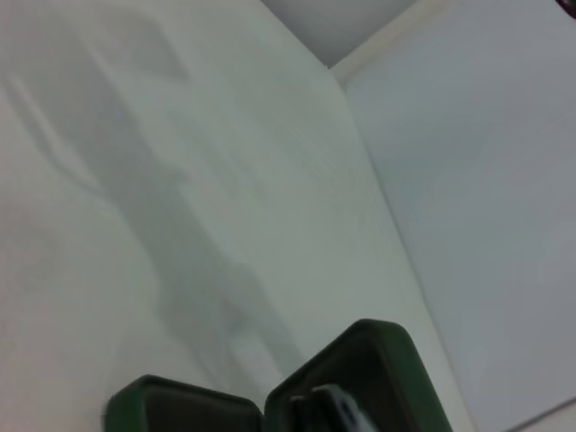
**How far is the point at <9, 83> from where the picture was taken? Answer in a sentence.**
Seen from the camera, the point at <9, 83> lies at a depth of 25.7cm.

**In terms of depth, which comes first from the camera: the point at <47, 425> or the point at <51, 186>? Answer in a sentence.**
Of the point at <47, 425> and the point at <51, 186>, the one in front from the camera's view is the point at <47, 425>.

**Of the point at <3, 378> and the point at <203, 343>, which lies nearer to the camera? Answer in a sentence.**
From the camera's viewpoint, the closer of the point at <3, 378> and the point at <203, 343> is the point at <3, 378>.

